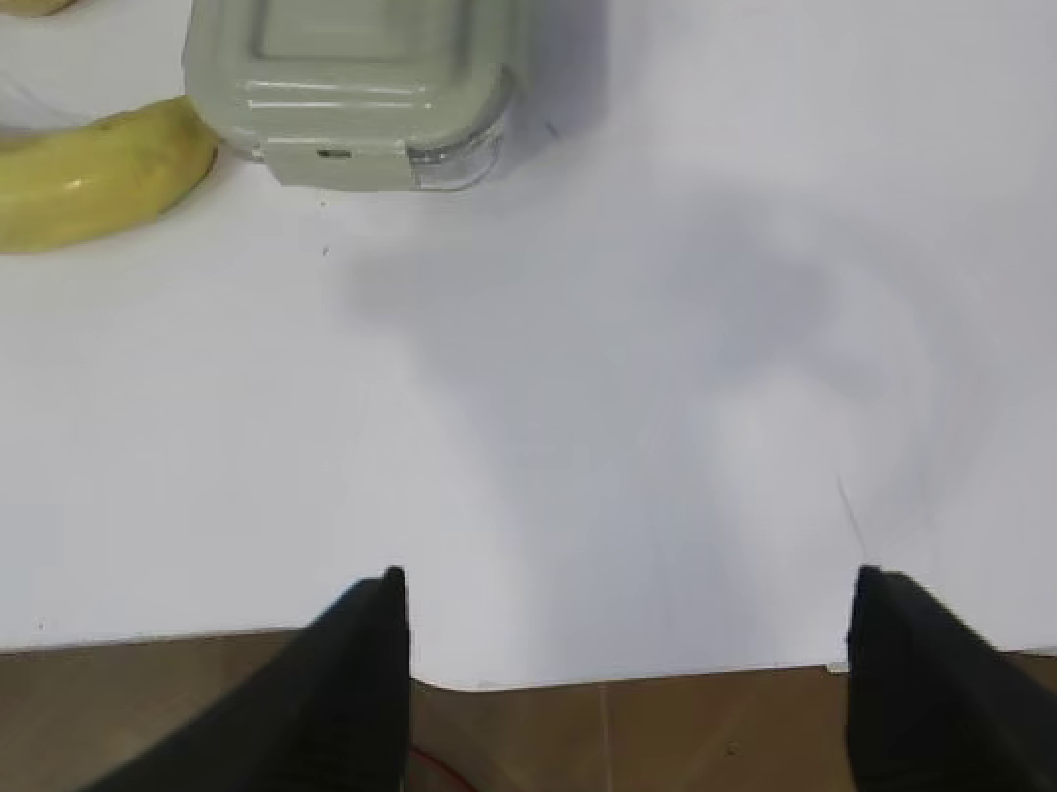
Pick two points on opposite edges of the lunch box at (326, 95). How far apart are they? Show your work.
Real size ≈ 9.9 cm
Edge pixels: (189, 95), (516, 95)
Size in the image = 516 - 189 = 327 px
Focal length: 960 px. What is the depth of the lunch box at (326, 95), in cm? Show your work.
Distance from the camera = focal length * real size / size in the image = 960 * 9.9 / 327 = 29.1 cm
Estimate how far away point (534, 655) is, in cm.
31.4
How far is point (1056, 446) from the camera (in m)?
0.329
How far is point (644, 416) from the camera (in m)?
0.333
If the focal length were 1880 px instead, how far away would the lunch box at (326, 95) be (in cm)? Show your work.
Distance from the camera = focal length * real size / size in the image = 1880 * 9.9 / 327 = 56.9 cm
